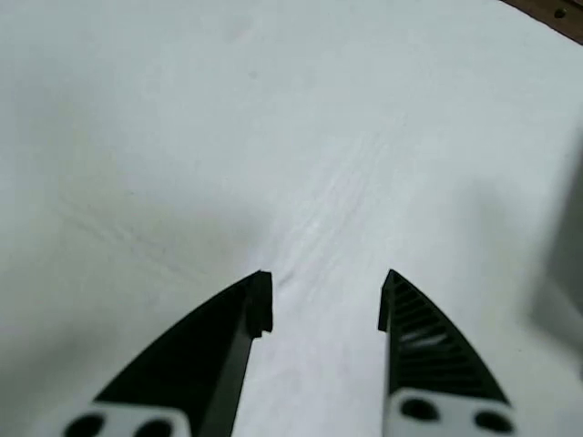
Taking the spot at pixel (x=404, y=370) as the reference, how far behind it is the spot at pixel (x=73, y=341) in depth?
A. 14 centimetres
B. 8 centimetres
-> B
What's the camera's distance to the spot at pixel (x=199, y=236)?
A. 12 centimetres
B. 7 centimetres
C. 31 centimetres
D. 19 centimetres
-> D
If I'm looking through this camera, how far away is the spot at pixel (x=61, y=399)?
A. 26 centimetres
B. 6 centimetres
C. 9 centimetres
D. 16 centimetres
-> D
Compute the depth of the spot at pixel (x=401, y=248) in camera coordinates.
A. 7 centimetres
B. 12 centimetres
C. 21 centimetres
-> C
Pick the farther one: the spot at pixel (x=475, y=182) or the spot at pixel (x=267, y=380).
A. the spot at pixel (x=475, y=182)
B. the spot at pixel (x=267, y=380)
-> A
